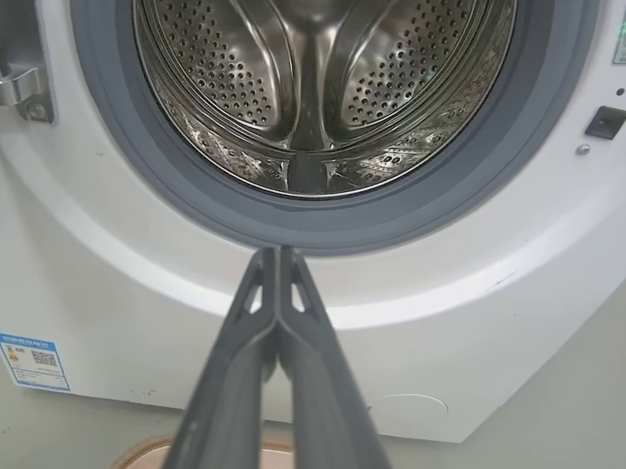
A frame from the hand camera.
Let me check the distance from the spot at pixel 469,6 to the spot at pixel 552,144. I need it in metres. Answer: 0.396 metres
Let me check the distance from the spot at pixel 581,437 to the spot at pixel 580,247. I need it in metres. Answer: 0.479 metres
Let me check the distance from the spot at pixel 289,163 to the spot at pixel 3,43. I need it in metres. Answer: 0.471 metres
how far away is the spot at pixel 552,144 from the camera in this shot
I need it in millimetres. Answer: 313 millimetres
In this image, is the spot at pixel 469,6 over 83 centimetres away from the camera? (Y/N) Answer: N
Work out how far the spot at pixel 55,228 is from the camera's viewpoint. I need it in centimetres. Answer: 33.1 centimetres
